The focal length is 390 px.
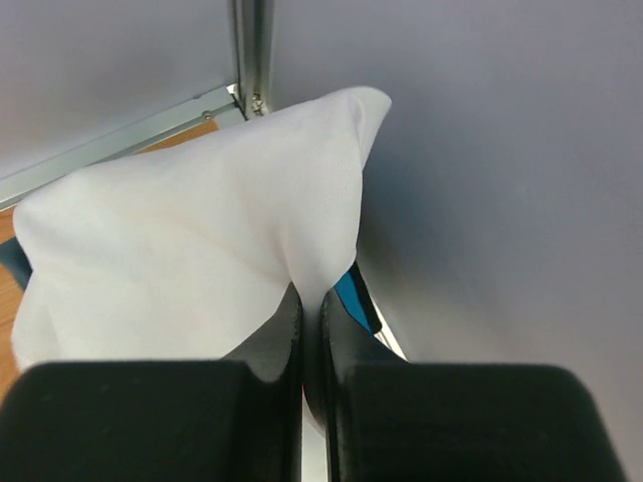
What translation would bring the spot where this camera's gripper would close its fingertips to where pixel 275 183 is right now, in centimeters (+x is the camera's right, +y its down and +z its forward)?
(-1.5, -4.2, 0.1)

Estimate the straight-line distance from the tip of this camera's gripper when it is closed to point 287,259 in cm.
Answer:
1.6

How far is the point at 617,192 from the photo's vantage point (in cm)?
13.3

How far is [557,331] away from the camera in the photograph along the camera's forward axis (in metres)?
0.197

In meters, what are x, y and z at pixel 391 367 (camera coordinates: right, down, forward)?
(0.006, 0.011, 0.033)

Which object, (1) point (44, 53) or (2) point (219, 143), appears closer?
(2) point (219, 143)

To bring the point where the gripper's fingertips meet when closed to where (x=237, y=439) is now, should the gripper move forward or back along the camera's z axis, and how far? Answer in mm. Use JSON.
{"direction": "back", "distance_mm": 117}

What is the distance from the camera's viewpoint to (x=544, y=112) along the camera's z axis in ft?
0.471

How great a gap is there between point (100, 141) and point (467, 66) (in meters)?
0.372

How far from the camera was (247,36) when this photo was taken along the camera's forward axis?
0.338 m

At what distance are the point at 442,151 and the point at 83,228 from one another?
183 millimetres

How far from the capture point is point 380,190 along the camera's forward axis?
303mm

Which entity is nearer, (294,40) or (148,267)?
(148,267)

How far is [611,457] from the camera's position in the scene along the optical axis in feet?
0.095

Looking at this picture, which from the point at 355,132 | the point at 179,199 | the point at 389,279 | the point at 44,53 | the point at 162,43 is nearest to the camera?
the point at 355,132

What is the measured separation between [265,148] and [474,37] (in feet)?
0.310

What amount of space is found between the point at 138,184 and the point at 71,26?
0.179 meters

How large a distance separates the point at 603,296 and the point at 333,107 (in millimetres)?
136

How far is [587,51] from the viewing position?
120mm

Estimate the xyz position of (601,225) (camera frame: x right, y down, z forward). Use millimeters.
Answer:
(107, -5, 145)

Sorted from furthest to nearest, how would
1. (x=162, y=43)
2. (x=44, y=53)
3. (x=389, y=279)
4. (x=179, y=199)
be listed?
(x=389, y=279), (x=162, y=43), (x=44, y=53), (x=179, y=199)

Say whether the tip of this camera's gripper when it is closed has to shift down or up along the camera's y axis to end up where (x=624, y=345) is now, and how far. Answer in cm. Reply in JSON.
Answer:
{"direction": "down", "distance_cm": 2.5}

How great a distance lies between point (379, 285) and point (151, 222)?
284 mm

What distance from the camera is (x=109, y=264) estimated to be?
0.593 feet

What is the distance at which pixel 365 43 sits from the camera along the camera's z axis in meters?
0.222

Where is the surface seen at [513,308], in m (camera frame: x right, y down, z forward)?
(0.113, 0.040, 0.222)

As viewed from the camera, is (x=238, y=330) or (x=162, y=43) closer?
(x=238, y=330)
